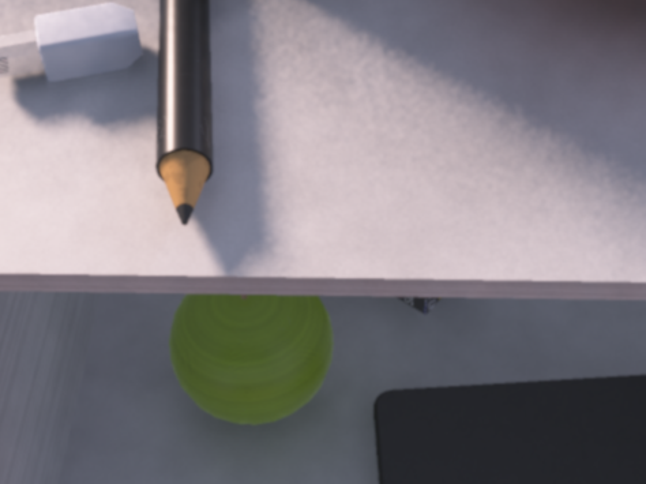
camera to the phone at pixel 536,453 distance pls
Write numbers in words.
forty-eight centimetres
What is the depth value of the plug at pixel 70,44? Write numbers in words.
thirty-three centimetres
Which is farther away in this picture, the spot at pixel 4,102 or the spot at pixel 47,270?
the spot at pixel 4,102
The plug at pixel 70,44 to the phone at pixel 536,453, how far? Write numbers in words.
twenty-seven centimetres
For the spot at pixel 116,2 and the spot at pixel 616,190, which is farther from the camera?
the spot at pixel 116,2
